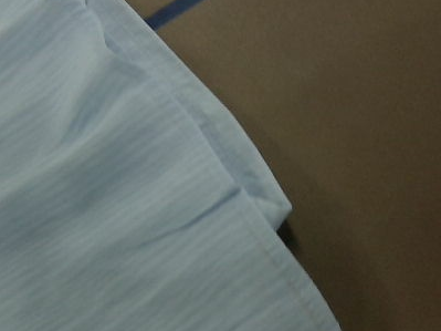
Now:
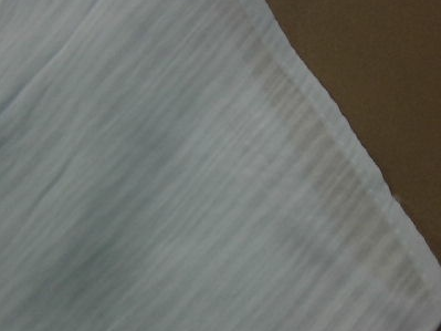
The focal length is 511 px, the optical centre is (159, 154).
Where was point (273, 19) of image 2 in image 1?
out of view
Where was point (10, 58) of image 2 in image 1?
out of view
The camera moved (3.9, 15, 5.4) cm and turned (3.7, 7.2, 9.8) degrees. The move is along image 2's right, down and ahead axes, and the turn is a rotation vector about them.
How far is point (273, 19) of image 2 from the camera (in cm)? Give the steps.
Match in image 1: out of view, so can't triangulate
Depth by eye ≈ 17.8 cm
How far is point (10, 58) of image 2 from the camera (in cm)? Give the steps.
Match in image 1: out of view, so can't triangulate
Depth by eye ≈ 18.8 cm
